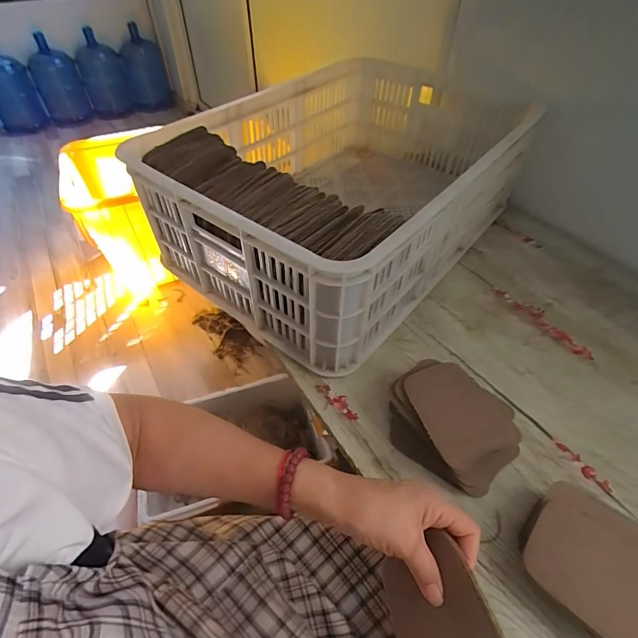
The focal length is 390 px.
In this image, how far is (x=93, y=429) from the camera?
263 mm

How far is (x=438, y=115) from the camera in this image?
2.920 feet

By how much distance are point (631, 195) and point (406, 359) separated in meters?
0.760

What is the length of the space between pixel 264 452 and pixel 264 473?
0.017 m

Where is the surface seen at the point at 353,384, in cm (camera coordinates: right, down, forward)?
(4.6, 8.7, 51.8)

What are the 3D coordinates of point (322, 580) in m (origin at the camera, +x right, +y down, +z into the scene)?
(0.005, 0.309, 0.459)

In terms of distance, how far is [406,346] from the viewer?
0.575 metres

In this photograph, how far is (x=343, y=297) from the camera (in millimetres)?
412

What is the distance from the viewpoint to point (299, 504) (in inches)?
12.36

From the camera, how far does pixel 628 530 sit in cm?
36.0

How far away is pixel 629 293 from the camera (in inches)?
25.72

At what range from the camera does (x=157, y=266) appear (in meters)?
1.584

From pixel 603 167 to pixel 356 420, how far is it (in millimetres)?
819

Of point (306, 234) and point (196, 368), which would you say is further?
point (196, 368)

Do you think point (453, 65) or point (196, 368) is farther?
point (196, 368)

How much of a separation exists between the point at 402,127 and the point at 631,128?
47.3 cm

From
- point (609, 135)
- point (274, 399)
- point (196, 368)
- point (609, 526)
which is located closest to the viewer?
point (609, 526)

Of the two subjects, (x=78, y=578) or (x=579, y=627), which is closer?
(x=78, y=578)

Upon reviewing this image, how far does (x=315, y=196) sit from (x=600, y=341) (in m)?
0.470

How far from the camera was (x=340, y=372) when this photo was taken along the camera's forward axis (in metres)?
0.524

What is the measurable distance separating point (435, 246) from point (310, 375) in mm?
258

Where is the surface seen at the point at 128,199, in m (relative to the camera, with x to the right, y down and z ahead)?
(-0.613, -0.386, 1.254)

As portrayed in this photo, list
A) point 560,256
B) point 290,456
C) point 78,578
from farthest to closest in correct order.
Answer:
1. point 560,256
2. point 290,456
3. point 78,578
